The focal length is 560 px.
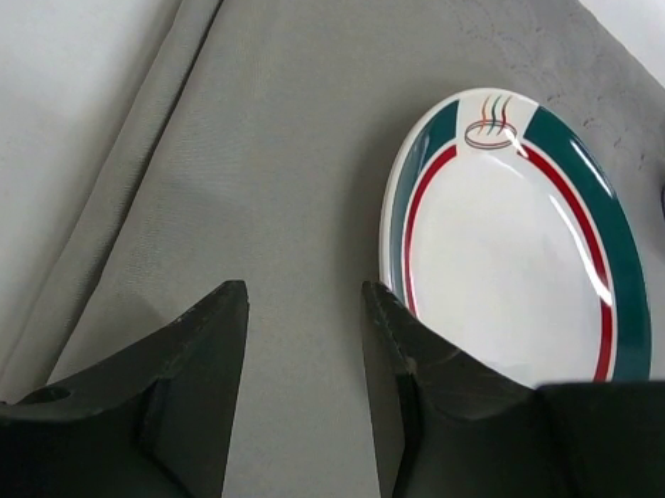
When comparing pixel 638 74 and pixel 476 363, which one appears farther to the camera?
pixel 638 74

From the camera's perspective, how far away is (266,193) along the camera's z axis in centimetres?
22.0

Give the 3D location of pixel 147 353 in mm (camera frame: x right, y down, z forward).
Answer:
(-31, 18, 94)

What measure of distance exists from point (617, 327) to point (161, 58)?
28.0cm

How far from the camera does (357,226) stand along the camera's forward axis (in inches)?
9.51

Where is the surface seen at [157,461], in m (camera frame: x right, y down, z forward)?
(-0.023, 0.028, 0.072)

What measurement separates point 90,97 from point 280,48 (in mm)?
81

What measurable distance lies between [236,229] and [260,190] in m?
0.019

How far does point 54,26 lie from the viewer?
0.191 metres

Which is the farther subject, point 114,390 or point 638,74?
point 638,74

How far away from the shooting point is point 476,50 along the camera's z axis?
1.019ft

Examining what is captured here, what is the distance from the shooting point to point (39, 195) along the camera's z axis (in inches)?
6.99

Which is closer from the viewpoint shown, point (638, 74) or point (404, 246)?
point (404, 246)

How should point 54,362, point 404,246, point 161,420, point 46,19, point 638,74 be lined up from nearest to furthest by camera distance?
1. point 161,420
2. point 54,362
3. point 46,19
4. point 404,246
5. point 638,74

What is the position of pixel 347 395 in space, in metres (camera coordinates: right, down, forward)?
(0.006, 0.058, 0.222)

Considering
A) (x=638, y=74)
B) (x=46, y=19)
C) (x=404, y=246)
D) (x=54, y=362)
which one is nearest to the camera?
(x=54, y=362)

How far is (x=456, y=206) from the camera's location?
27.3 cm

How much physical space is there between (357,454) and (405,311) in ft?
0.399

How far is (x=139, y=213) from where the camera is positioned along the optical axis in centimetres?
16.9

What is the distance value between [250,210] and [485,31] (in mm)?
193

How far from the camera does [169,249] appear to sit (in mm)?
179

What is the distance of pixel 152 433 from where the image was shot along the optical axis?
0.071 meters

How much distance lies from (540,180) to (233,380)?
0.788 feet
